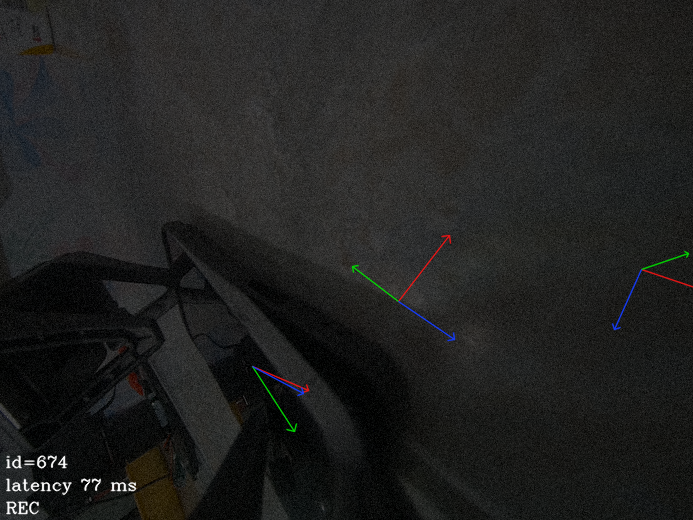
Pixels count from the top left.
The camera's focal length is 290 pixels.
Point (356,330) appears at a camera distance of 87 mm.
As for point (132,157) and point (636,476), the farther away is point (132,157).
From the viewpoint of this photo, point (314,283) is 94 mm away.
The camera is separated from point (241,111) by 94 mm.
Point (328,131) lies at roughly 73 mm from the camera.
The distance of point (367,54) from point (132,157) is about 209 mm.
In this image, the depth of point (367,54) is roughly 61 mm.
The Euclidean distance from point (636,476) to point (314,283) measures 74 mm.
